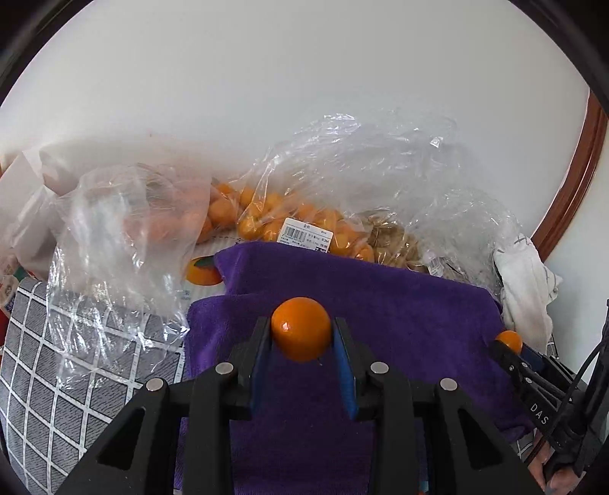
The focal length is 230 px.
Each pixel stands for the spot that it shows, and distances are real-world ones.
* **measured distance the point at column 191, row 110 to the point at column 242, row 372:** 31.8 centimetres
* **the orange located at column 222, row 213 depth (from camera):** 26.6 centimetres
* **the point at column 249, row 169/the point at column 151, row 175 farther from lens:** the point at column 249, row 169
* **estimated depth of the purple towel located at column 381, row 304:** 24.0 centimetres
